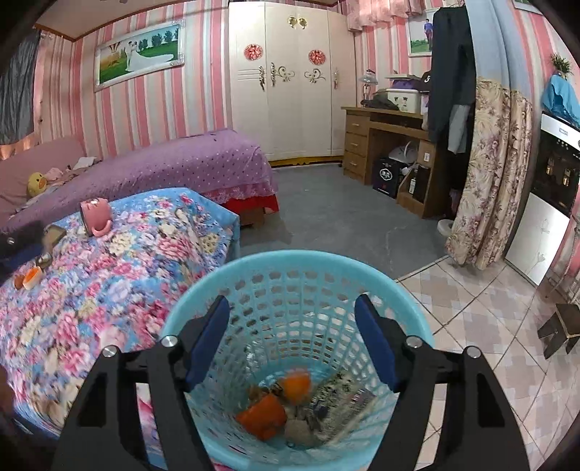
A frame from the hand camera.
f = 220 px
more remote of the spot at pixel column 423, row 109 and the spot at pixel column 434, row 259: spot at pixel column 423, row 109
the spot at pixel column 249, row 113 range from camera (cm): 210
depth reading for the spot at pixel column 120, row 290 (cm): 22
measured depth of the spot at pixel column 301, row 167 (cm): 255
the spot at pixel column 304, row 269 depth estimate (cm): 28
